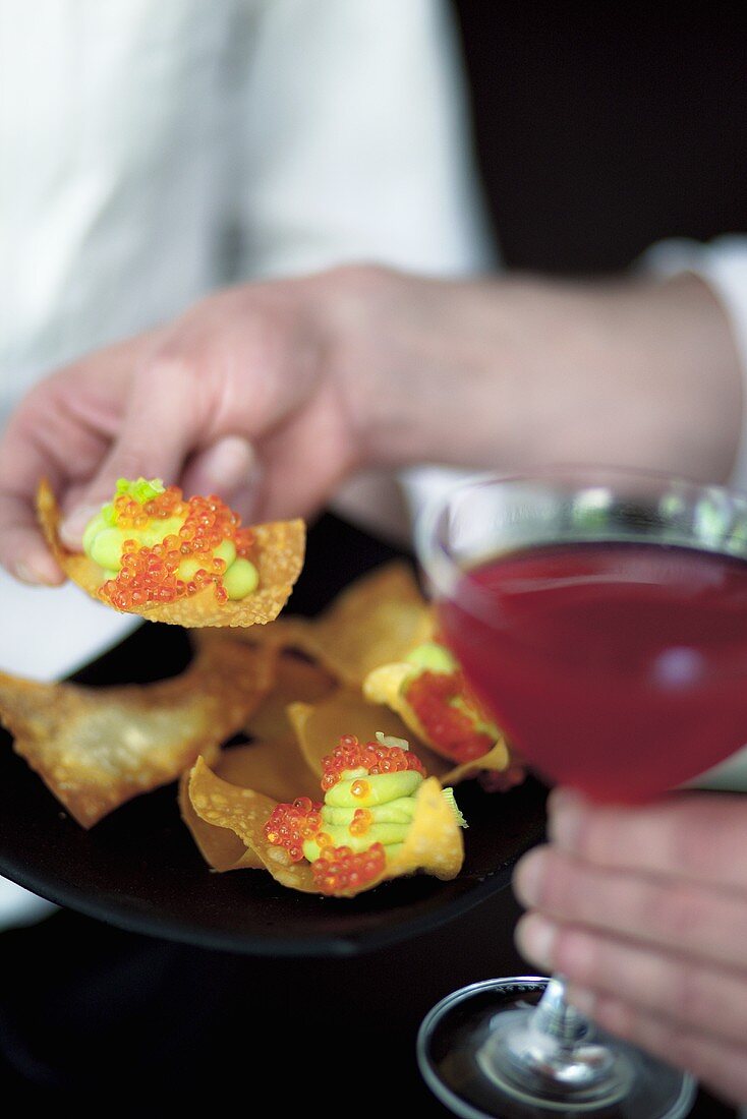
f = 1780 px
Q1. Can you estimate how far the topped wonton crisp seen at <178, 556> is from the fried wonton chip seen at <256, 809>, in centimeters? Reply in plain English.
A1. The actual distance between the fried wonton chip seen at <256, 809> and the topped wonton crisp seen at <178, 556> is close to 7.2 centimeters.

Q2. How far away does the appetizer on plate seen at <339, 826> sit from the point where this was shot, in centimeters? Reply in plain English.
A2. The appetizer on plate seen at <339, 826> has a depth from the camera of 46.2 centimeters.

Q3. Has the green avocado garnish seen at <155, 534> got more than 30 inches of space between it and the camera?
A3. no

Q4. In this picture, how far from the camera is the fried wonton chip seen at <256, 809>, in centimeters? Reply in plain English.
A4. The range from the camera to the fried wonton chip seen at <256, 809> is 47.3 centimeters.

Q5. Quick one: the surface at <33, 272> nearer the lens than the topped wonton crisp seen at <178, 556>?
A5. no

